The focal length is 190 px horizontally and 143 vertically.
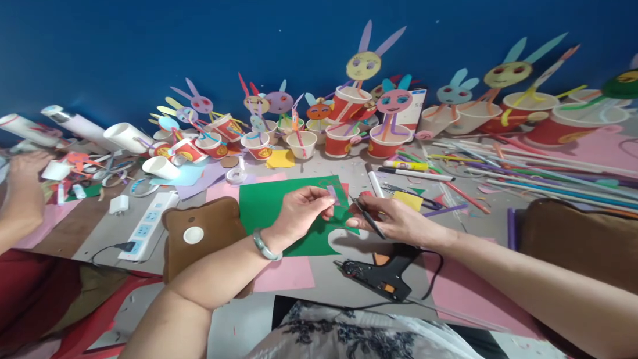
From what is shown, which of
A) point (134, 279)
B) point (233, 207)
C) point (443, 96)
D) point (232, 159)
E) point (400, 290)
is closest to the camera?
point (400, 290)

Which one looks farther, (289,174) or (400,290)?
(289,174)

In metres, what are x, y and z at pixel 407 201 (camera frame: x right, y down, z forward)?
(0.157, 0.052, 0.412)

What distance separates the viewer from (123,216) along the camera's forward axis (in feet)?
1.27

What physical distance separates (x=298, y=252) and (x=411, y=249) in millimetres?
181

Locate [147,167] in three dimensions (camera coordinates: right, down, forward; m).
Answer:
(-0.446, -0.040, 0.389)

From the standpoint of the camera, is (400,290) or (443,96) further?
(443,96)

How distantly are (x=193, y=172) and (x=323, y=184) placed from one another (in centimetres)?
36.0

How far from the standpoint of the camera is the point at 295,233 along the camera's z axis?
28.5 cm

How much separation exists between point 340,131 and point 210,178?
1.192 feet

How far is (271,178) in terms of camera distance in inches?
17.28

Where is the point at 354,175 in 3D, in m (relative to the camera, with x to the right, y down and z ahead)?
(0.075, -0.014, 0.455)

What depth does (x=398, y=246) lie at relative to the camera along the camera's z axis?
368 mm

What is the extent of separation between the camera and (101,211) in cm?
39.5

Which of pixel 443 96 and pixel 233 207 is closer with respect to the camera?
pixel 233 207

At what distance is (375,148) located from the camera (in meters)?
0.45

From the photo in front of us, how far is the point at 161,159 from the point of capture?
396 mm

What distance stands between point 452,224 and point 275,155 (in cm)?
39.6

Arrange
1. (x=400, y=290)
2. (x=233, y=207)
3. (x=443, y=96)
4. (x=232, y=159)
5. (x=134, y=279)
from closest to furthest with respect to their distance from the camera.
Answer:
(x=400, y=290) < (x=233, y=207) < (x=443, y=96) < (x=232, y=159) < (x=134, y=279)

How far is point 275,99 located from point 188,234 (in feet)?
1.33

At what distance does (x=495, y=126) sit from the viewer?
1.674 feet

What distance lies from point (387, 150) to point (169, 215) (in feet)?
1.64

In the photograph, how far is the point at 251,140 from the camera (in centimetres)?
44.7
